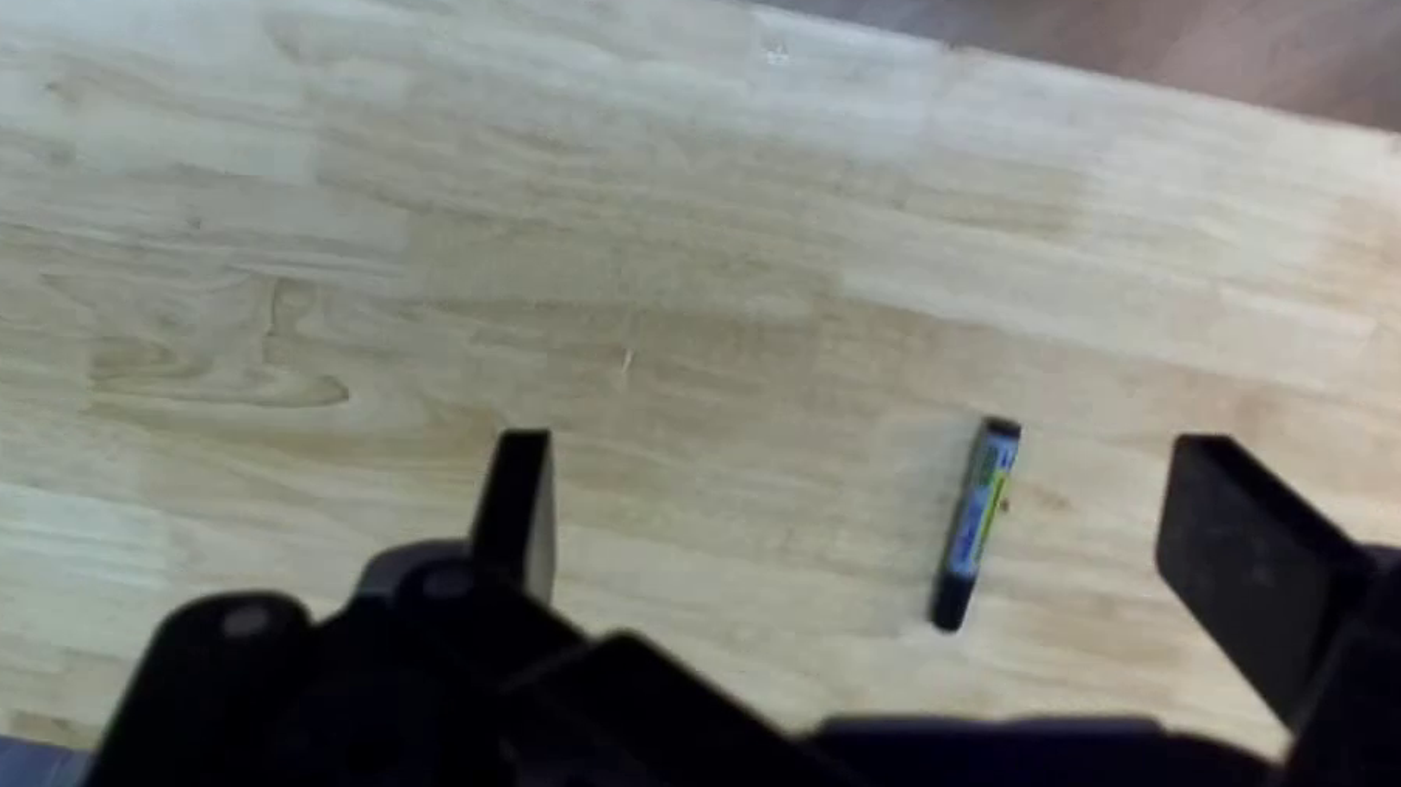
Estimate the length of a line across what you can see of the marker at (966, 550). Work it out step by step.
Physical size: about 12.7 cm
Edges: (944, 631), (1003, 420)
Size in pixels = sqrt((1003 - 944)^2 + (631 - 420)^2) = 219 px
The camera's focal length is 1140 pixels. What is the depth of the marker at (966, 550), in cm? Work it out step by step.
Distance = focal length * physical size / size in pixels = 1140 * 12.7 / 219 = 66.1 cm
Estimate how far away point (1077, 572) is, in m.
0.643
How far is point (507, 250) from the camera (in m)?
0.608
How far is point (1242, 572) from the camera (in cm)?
13.9
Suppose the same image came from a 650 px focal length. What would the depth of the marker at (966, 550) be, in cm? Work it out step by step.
Distance = focal length * physical size / size in pixels = 650 * 12.7 / 219 = 37.7 cm
